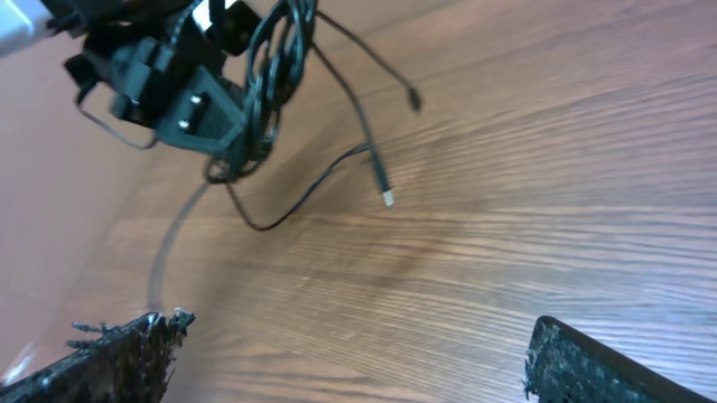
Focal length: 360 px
What is the distance between the camera and the spot at pixel x=524, y=299?
(A) 27.0 cm
(B) 16.1 cm
(C) 45.3 cm
(A)
What distance is the spot at pixel x=690, y=217 from the camera at?
(A) 23.9 cm
(B) 14.1 cm
(A)
What's the depth to the spot at pixel x=151, y=294?
(A) 59.3 cm
(B) 28.5 cm
(A)
By what amount is the spot at pixel x=210, y=106 deeper than the spot at pixel x=679, y=365?
(A) 3.2 cm
(B) 1.5 cm
(C) 6.8 cm
(C)
Of the spot at pixel x=461, y=367 and the spot at pixel x=369, y=148, which sits deeper in the scene?
(A) the spot at pixel x=369, y=148
(B) the spot at pixel x=461, y=367
(A)
